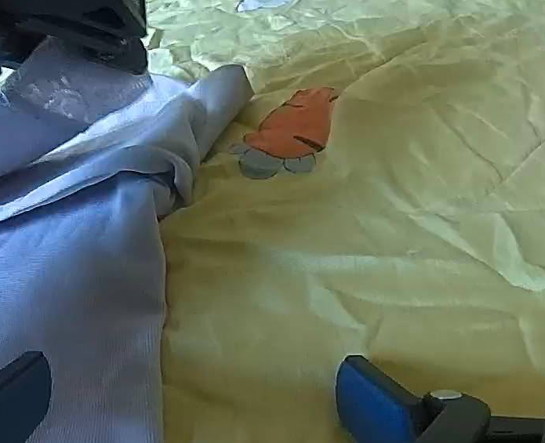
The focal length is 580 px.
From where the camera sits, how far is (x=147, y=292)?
20.1 centimetres

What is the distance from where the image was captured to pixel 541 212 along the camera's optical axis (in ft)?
0.677

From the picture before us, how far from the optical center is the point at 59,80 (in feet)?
0.710

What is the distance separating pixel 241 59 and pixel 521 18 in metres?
0.214

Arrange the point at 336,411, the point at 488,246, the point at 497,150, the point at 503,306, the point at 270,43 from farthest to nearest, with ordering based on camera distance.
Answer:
1. the point at 270,43
2. the point at 497,150
3. the point at 488,246
4. the point at 503,306
5. the point at 336,411

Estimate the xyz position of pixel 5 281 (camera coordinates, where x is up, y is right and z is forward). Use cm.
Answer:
(-2.5, -10.9, 22.0)

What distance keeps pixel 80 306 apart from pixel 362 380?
0.386 ft

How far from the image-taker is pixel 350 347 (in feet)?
0.556

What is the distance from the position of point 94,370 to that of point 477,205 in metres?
0.151

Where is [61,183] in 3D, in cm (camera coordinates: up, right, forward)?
(1.7, -9.4, 24.9)

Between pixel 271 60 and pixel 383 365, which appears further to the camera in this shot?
pixel 271 60

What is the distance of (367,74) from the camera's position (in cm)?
34.0

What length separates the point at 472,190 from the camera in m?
0.226

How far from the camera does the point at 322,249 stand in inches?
8.29

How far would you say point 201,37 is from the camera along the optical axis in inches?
18.77

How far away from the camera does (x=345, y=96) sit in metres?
0.314

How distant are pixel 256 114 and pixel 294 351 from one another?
17.8cm

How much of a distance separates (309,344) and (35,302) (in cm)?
10.5

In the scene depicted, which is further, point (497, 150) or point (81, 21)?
point (497, 150)

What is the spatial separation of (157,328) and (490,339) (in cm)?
10.5

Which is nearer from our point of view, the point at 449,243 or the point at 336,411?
the point at 336,411

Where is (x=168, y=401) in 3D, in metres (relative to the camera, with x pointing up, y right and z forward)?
(-0.052, -0.029, 0.162)

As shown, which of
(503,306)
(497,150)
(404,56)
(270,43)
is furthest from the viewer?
(270,43)
